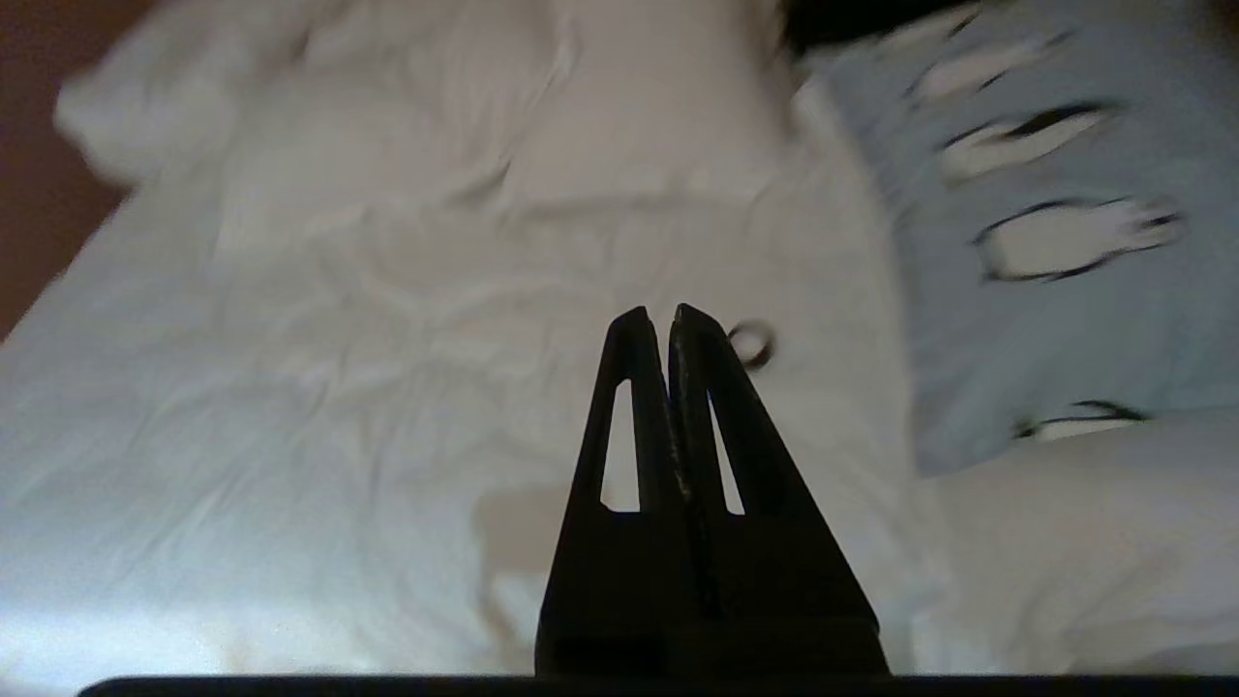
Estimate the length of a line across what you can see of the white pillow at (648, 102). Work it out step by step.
Physical size ≈ 35.5 cm
Endpoints: (548, 102), (787, 102)
Apparent size = 787 - 548 = 239 px
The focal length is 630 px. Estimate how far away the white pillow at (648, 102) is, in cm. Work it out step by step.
Depth = focal length · physical size / apparent size = 630 · 35.5 / 239 = 93.6 cm
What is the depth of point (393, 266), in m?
1.013
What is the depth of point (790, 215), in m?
0.860
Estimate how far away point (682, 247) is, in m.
0.868
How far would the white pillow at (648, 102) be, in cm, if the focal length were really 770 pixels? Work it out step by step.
Depth = focal length · physical size / apparent size = 770 · 35.5 / 239 = 114.4 cm
